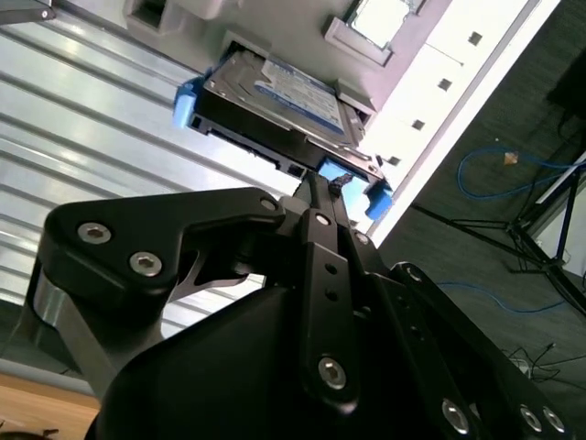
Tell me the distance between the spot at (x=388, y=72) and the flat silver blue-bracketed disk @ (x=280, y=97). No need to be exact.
~14 centimeters

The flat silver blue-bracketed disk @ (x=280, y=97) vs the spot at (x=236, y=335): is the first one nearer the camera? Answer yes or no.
No

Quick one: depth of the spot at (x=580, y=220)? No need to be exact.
~116 centimeters

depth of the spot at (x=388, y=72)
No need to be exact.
~30 centimeters

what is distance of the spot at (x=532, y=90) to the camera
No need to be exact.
~108 centimeters

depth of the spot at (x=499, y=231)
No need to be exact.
~130 centimeters

